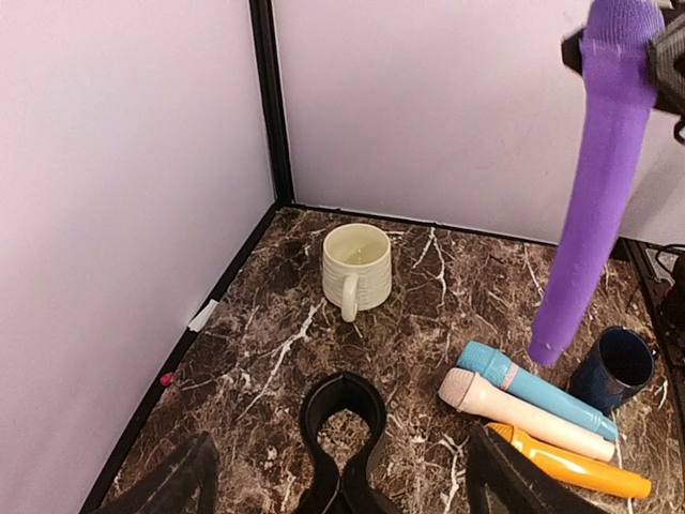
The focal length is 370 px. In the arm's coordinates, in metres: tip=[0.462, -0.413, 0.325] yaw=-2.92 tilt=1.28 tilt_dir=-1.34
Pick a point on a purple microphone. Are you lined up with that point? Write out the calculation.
Purple microphone: pixel (605, 111)
Spot straight below the gripper: (348, 498)
Offset right in the image ≈ 0.133 m
Offset up in the image ≈ 0.113 m
Image right, in the arm's axes = (cos(yaw), sin(yaw)) = (cos(-2.92), sin(-2.92)) = (-0.976, -0.220)
Image up, in the arm's axes = (-sin(yaw), cos(yaw)) = (0.220, -0.976)
Move = offset right · image right + offset up · image up = 0.133 · (-0.976, -0.220) + 0.113 · (0.220, -0.976) = (-0.105, -0.140) m
New position = tip + move = (0.462, -0.413) + (-0.105, -0.140) = (0.357, -0.553) m
Length of the move = √((-0.105)² + (-0.140)²) = 0.175 m
Lined up (within 0.02 m)? 0.175 ≥ 0.02, so no
